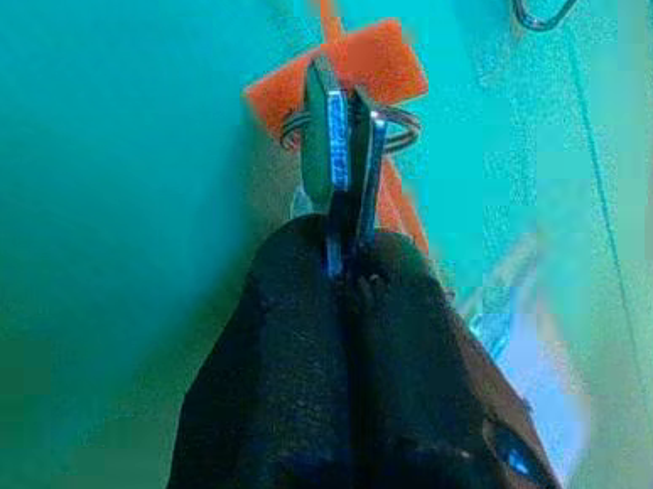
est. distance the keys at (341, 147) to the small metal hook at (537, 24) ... 11.7 centimetres
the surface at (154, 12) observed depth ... 8.2 centimetres
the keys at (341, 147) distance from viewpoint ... 8.9 centimetres
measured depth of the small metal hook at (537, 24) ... 18.2 centimetres
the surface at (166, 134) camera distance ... 8.6 centimetres
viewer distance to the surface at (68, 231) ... 7.7 centimetres
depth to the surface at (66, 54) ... 7.3 centimetres
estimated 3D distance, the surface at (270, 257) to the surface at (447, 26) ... 7.9 centimetres
